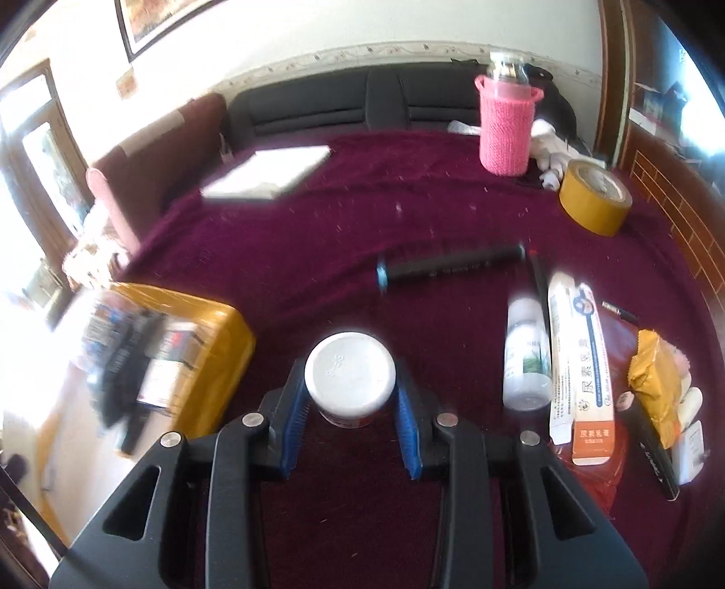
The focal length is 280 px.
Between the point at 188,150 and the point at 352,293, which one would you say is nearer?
the point at 352,293

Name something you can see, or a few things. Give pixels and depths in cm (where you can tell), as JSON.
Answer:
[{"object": "pink flask", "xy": [507, 127], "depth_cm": 27.2}, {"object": "yellow packet", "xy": [656, 380]}, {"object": "white bottle", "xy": [525, 357], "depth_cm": 14.5}, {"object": "black pen", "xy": [453, 265], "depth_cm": 22.7}, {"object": "white-lidded jar", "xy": [349, 376], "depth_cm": 9.9}]

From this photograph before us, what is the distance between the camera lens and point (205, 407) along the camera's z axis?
0.165 meters

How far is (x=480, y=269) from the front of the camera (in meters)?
0.231

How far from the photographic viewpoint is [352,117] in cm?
110.0

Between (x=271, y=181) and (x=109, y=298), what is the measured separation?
0.949 feet

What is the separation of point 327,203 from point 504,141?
258 mm

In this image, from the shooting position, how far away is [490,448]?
6.5 centimetres

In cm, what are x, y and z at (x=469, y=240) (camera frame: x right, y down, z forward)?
(12.0, -5.7, 25.7)

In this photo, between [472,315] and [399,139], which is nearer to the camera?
[472,315]

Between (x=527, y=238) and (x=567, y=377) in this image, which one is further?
(x=527, y=238)

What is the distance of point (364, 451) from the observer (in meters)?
0.155

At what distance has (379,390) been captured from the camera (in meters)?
0.095

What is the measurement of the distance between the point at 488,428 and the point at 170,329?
24.9cm

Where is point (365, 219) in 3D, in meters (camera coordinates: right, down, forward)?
(0.019, -0.089, 0.304)

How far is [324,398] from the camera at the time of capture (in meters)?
0.094

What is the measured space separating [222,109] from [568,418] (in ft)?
6.259

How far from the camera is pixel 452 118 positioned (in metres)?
0.994
